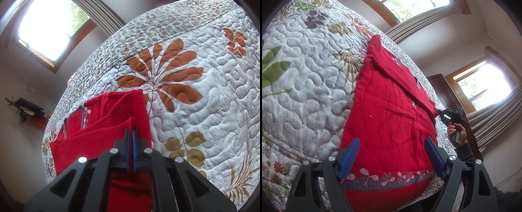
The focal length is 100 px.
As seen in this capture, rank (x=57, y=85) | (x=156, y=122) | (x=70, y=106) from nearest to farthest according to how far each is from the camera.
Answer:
(x=156, y=122)
(x=70, y=106)
(x=57, y=85)

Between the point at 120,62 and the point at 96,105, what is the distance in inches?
4.35

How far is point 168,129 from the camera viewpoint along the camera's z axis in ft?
0.415

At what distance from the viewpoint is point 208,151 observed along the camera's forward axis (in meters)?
0.085

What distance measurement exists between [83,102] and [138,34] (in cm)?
23.9

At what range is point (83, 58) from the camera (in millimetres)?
1651

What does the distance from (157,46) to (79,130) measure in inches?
10.83

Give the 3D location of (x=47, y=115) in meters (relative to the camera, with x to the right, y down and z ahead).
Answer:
(-1.993, 0.206, 1.746)

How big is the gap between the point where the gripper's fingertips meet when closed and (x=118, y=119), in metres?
0.037

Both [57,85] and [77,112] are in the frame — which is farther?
[57,85]

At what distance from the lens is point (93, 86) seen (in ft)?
0.845

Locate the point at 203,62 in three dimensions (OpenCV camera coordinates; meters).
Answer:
(0.119, -0.073, 0.119)

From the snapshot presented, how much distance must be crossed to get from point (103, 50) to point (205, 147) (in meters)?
0.347

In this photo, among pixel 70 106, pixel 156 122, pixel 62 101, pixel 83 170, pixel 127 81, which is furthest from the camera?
pixel 62 101

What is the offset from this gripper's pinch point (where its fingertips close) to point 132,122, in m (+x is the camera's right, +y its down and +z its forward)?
(0.001, -0.016, 0.004)

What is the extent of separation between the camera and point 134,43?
0.203m

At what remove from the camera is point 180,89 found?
0.129 m

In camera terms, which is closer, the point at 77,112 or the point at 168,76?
the point at 168,76

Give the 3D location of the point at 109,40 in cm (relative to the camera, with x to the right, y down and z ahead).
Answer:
(-7.1, -21.9, 27.1)

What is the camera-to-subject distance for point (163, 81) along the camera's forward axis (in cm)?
14.9

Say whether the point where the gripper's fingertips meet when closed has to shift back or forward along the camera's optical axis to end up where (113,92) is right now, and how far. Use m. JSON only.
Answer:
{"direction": "forward", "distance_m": 0.061}

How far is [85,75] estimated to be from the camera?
12.23 inches

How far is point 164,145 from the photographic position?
0.407ft

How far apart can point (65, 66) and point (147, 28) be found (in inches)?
84.47

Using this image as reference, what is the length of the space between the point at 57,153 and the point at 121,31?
529 millimetres

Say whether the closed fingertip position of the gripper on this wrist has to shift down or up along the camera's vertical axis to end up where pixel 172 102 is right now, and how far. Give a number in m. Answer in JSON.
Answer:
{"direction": "up", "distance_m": 0.044}
